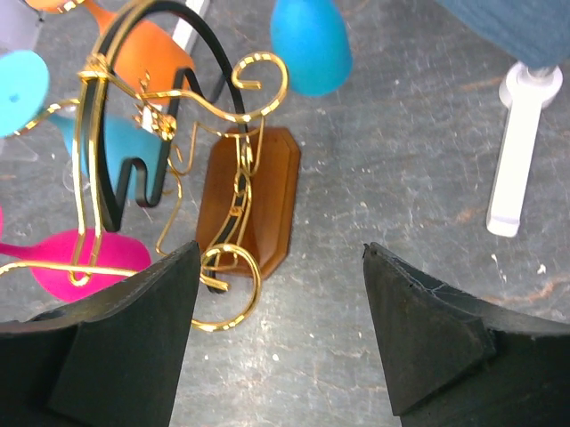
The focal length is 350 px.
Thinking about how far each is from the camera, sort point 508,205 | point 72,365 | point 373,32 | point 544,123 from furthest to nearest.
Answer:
point 373,32 > point 544,123 > point 508,205 > point 72,365

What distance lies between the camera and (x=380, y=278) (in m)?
0.126

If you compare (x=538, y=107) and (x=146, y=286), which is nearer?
(x=146, y=286)

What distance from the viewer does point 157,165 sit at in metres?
0.305

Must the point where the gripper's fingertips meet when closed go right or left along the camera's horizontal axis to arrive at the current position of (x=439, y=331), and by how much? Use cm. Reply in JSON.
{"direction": "right", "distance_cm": 3.7}

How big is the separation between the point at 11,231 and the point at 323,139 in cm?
57.9

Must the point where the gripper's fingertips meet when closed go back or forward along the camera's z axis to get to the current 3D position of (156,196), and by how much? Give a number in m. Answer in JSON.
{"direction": "forward", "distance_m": 0.151}

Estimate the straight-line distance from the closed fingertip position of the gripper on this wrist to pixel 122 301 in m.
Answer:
0.075

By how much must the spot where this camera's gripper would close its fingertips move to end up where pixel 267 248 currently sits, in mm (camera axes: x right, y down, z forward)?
(-21, 28, 311)

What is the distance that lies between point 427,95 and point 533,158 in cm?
14.7

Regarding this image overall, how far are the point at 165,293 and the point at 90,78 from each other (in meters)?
0.189

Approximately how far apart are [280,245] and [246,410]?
213mm

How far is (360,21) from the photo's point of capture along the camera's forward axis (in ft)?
1.658

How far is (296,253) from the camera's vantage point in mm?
460

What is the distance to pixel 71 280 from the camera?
220 mm

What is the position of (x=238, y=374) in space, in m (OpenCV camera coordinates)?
(-0.060, 0.207, 0.449)

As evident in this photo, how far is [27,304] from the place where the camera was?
0.573m

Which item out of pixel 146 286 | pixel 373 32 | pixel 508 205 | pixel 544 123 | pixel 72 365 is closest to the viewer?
pixel 72 365

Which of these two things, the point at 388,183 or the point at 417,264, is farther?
the point at 388,183

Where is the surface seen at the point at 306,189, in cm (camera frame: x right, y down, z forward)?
(3.0, -3.5, 47.5)

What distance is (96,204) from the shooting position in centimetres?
23.0

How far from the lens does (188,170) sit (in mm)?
525

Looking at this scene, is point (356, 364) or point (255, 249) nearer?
point (356, 364)

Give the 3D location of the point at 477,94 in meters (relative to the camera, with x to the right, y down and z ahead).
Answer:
(0.244, -0.152, 0.436)

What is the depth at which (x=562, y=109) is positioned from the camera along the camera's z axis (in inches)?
15.94

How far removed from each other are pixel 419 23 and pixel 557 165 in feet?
0.846

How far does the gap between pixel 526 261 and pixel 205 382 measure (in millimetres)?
419
